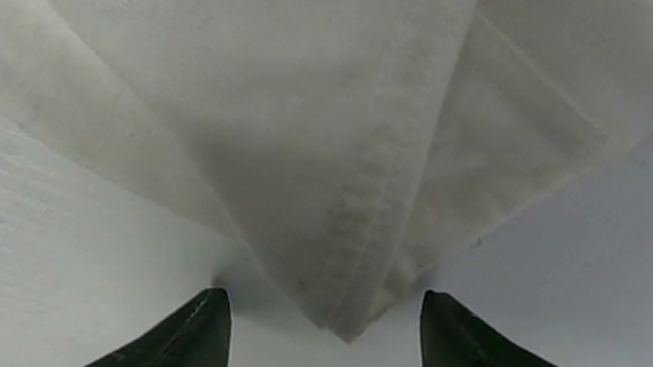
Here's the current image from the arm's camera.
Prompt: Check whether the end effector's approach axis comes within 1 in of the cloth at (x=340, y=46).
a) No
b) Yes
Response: a

